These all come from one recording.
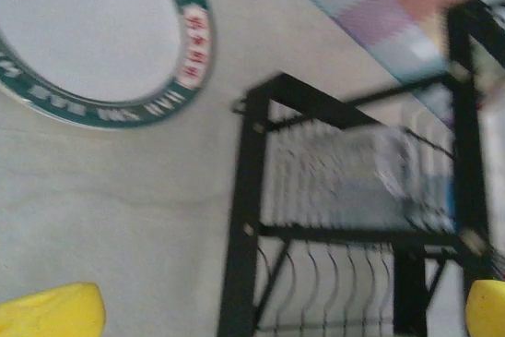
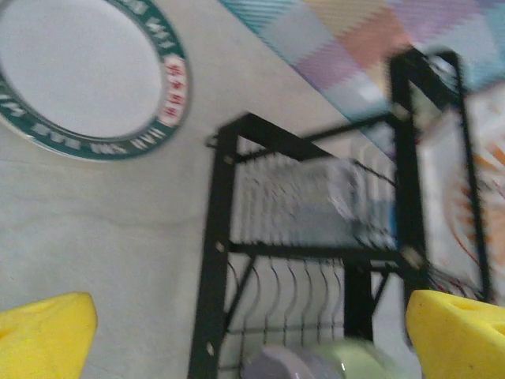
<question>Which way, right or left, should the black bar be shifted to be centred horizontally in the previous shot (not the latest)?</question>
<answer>left</answer>
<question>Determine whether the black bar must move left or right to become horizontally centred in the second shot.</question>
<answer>left</answer>
